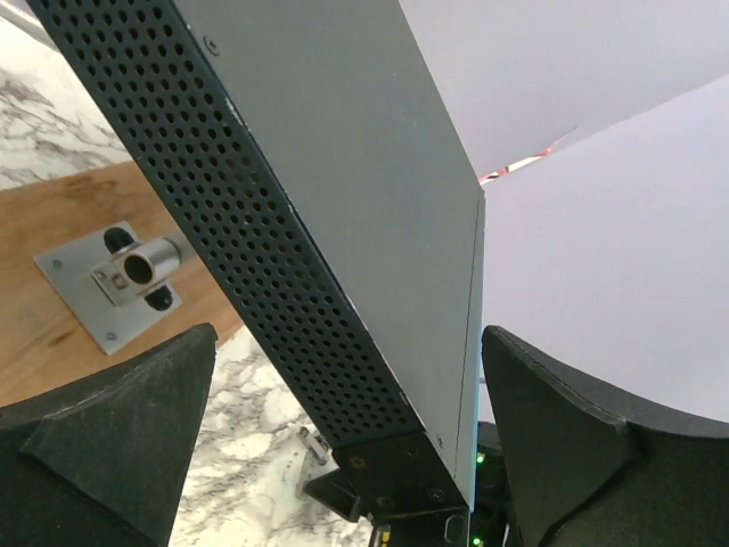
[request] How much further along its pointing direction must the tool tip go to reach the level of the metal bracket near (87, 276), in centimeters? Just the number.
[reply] 17.3
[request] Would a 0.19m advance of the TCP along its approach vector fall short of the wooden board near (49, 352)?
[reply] no
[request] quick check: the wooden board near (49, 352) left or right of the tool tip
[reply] left
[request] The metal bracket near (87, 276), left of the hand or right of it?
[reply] left
